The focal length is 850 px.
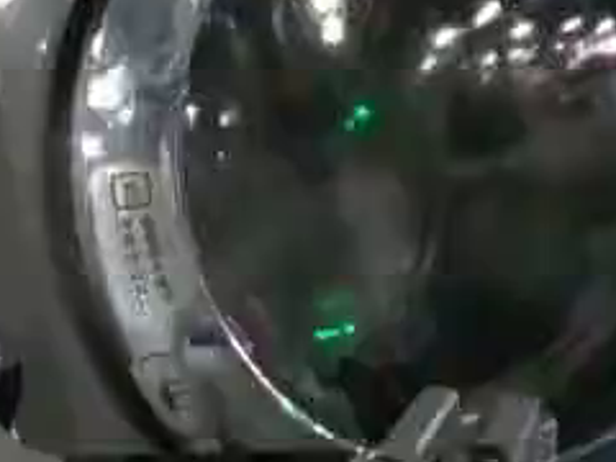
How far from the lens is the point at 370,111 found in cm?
62.5

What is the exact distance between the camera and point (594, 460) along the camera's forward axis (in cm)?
63.9

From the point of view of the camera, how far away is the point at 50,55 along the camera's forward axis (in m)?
0.54

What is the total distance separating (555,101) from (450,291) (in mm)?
156

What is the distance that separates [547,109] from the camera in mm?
645

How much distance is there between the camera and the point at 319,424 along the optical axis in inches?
23.29

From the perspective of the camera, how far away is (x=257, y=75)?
60.7 cm

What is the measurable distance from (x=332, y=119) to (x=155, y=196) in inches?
5.58

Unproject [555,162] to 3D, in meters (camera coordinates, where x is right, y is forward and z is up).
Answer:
(0.172, 0.647, 0.050)

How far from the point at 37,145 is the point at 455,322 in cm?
32.1

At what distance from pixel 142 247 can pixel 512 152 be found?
274 mm

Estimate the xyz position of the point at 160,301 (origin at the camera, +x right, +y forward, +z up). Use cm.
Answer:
(-10.1, 56.8, -4.7)

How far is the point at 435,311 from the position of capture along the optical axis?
638 mm

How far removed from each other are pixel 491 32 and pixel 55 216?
33.4cm

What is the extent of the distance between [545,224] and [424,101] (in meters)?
0.12

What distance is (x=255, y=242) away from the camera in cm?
60.7

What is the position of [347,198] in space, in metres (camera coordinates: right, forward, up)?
(0.026, 0.627, 0.024)

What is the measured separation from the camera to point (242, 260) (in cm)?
60.1
